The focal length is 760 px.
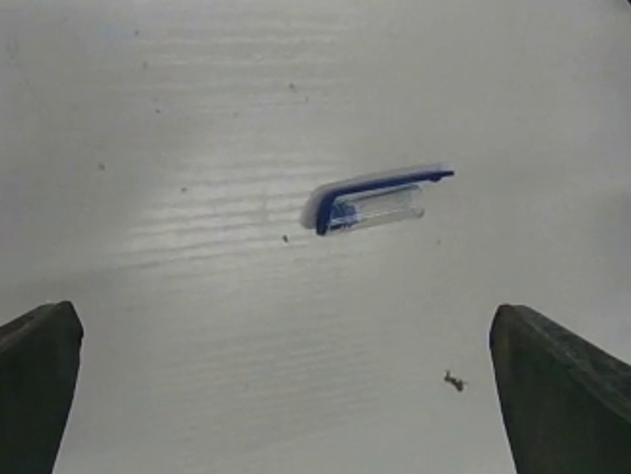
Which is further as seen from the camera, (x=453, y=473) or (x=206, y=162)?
(x=453, y=473)

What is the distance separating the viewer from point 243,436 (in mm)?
239

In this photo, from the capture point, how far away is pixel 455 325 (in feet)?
0.879

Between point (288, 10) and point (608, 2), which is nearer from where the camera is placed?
point (288, 10)

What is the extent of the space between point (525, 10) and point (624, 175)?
0.268 ft

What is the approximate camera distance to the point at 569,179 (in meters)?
0.275

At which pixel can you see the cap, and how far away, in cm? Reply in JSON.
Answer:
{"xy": [377, 203], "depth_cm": 23.8}

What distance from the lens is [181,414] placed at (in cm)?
22.7

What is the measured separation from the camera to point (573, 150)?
272mm

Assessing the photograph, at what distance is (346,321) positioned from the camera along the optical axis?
9.67 inches

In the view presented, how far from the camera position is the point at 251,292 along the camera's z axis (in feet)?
0.744

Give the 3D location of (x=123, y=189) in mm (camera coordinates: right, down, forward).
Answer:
(-51, -13, 201)

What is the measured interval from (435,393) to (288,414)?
59 mm

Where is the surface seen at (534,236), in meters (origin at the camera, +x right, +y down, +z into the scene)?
(0.079, 0.000, 0.274)

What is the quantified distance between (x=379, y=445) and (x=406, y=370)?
0.029 metres

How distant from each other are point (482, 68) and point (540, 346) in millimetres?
144

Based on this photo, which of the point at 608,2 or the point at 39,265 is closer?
the point at 39,265

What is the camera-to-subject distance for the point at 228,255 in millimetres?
220
